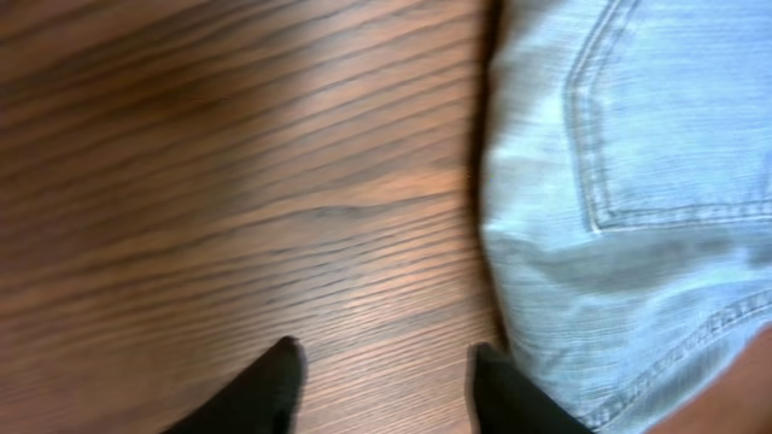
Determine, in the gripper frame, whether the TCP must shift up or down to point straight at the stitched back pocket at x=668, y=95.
up
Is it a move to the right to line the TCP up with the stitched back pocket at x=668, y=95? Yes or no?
yes
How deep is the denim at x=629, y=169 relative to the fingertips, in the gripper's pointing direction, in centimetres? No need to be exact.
about 10 centimetres
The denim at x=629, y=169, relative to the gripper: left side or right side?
right
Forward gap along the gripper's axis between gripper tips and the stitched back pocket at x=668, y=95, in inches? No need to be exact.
about 4 inches
